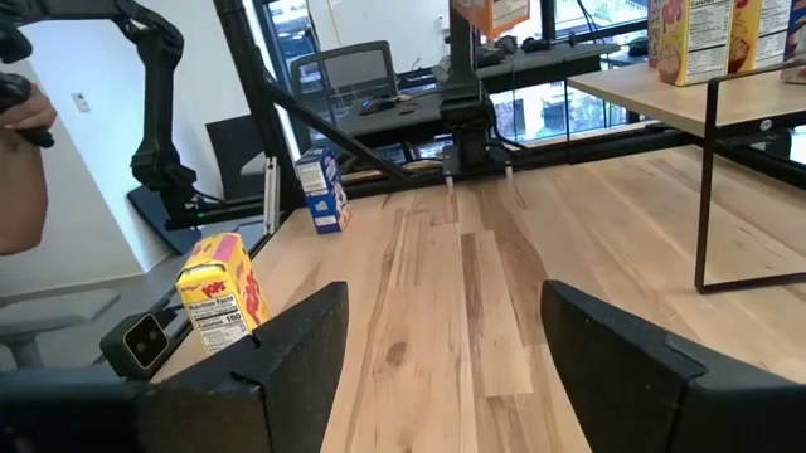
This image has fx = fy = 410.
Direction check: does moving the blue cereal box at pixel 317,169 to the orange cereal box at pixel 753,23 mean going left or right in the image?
right
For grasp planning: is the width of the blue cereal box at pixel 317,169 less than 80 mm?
yes
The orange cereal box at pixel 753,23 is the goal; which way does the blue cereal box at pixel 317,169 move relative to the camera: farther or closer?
closer
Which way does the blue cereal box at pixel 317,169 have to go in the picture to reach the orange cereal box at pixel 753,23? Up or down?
up
